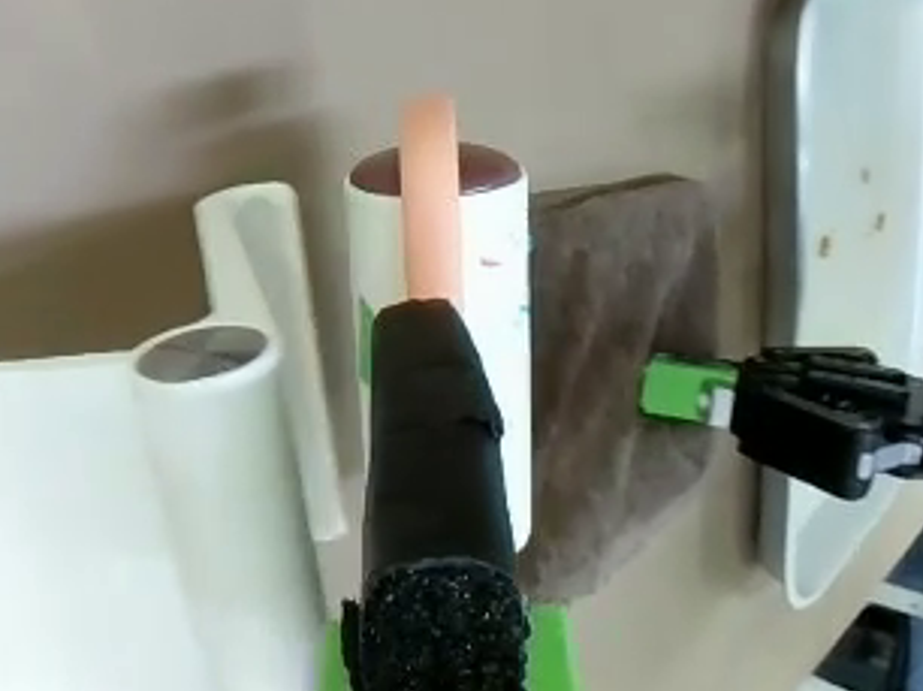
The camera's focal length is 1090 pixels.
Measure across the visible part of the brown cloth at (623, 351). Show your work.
True span ~ 15.9 cm
Endpoints: (616, 565), (629, 182)
Span in the image = sqrt((629 - 616)**2 + (565 - 182)**2) = 383 px
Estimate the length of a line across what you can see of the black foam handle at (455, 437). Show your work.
True span ~ 1.9 cm
Endpoints: (369, 439), (502, 436)
Span in the image = sqrt((502 - 369)**2 + (439 - 436)**2) = 133 px
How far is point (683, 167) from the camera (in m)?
0.45
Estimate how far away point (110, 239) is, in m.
0.25
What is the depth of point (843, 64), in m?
0.56
